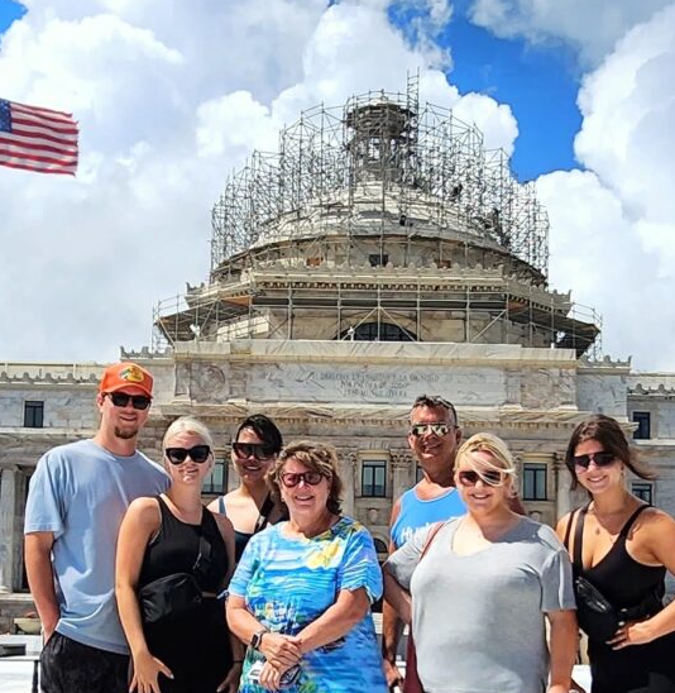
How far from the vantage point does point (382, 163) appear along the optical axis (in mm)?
72945

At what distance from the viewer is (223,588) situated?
5627 mm

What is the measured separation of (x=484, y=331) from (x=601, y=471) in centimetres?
6038

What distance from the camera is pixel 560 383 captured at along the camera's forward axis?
6150 cm

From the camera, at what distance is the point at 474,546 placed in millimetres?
5126

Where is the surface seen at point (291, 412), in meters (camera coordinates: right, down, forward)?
(-2.13, 3.07, 61.03)

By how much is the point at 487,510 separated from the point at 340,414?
55749mm

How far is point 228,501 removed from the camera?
21.0 ft

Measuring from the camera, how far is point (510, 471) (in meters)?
5.16

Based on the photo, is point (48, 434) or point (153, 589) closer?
point (153, 589)

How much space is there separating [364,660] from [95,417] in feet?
198

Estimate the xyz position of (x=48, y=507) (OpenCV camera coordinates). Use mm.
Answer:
(-1258, 701, 5713)

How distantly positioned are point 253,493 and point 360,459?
55108 millimetres

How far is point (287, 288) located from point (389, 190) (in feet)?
30.3

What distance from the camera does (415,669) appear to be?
17.3 feet

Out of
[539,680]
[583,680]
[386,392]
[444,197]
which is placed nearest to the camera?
[539,680]

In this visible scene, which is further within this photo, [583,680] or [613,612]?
[583,680]

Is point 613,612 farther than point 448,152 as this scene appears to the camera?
No

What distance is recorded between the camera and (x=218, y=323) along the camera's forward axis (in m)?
69.6

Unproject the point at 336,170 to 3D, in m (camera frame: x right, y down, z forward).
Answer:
(-0.03, -9.61, 73.43)

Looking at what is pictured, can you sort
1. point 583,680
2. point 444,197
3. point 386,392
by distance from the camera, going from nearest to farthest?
point 583,680
point 386,392
point 444,197

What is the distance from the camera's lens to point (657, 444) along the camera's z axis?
6517 centimetres

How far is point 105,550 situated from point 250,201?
6873cm
